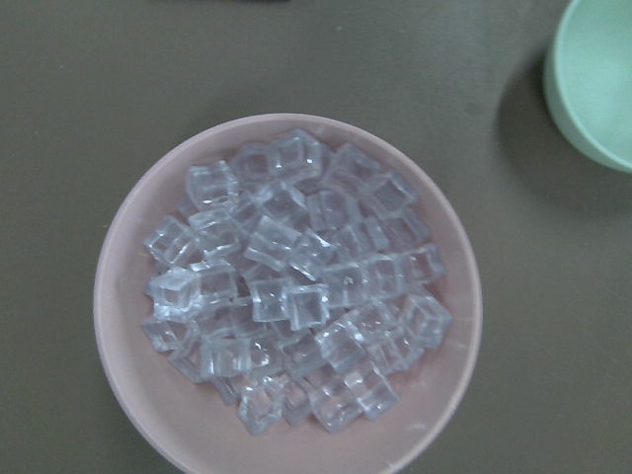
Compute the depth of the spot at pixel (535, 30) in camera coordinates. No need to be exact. Approx. 33 centimeters.
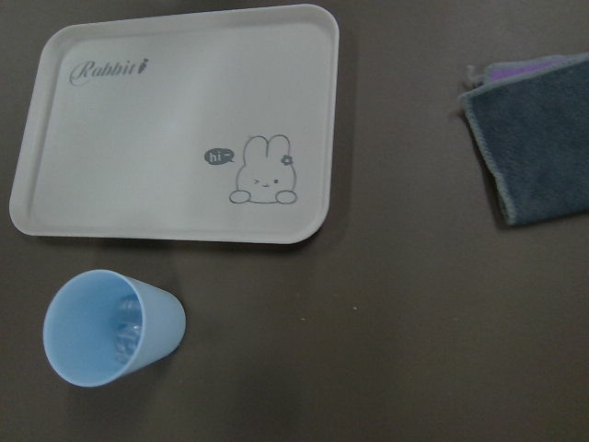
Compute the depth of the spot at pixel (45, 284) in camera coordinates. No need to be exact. Approx. 39 centimeters.
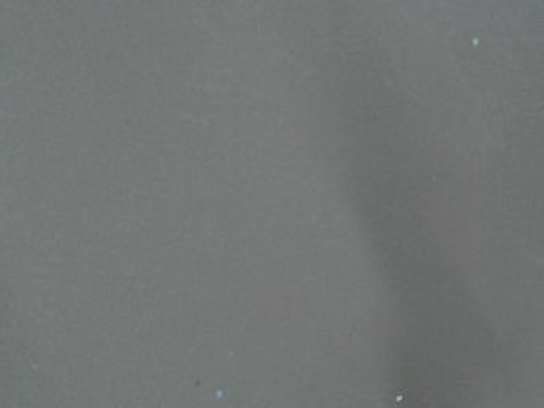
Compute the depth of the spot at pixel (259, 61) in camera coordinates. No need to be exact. Approx. 19 centimeters.
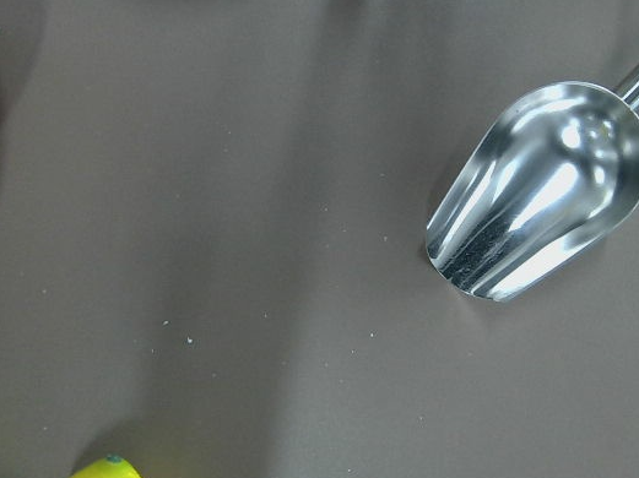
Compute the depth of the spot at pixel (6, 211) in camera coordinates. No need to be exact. Approx. 38 centimeters.
